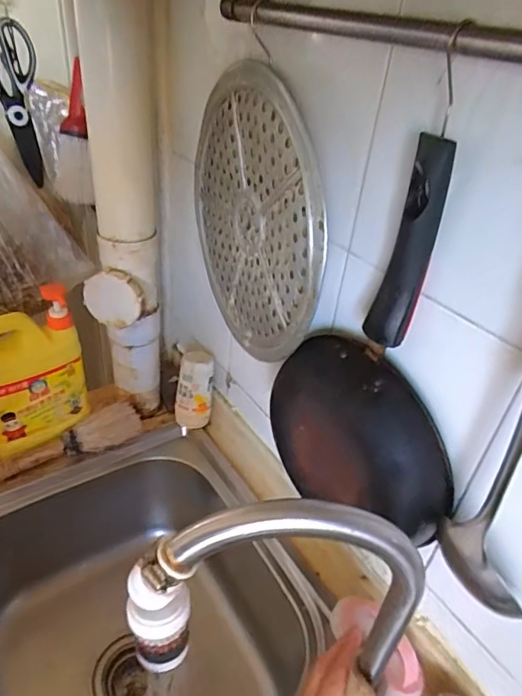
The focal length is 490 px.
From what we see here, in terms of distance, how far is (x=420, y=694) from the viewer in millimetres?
497

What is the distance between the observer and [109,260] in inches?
25.15

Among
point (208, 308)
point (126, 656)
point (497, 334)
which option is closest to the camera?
point (497, 334)

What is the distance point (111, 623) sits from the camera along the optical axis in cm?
75.2

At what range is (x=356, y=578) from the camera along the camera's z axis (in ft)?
1.946

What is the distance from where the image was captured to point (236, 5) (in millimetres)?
470

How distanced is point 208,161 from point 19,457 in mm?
480

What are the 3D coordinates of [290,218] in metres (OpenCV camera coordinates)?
(0.029, -0.127, 0.477)

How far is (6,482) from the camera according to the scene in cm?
67.9

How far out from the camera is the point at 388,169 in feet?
1.400

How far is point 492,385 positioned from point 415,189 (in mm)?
164

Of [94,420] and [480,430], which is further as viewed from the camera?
[94,420]

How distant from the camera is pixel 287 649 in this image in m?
0.739

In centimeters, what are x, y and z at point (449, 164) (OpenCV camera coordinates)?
(13.6, -13.2, 35.1)

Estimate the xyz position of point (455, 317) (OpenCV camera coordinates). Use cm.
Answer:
(15.8, -2.5, 39.6)

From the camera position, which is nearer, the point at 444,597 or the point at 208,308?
the point at 444,597

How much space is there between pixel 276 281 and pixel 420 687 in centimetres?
44.5

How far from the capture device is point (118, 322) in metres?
0.664

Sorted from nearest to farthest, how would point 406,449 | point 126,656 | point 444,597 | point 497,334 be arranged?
1. point 497,334
2. point 406,449
3. point 444,597
4. point 126,656

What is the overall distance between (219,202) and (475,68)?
363 millimetres

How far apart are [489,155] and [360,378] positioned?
206mm

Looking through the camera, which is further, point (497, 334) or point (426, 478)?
point (426, 478)
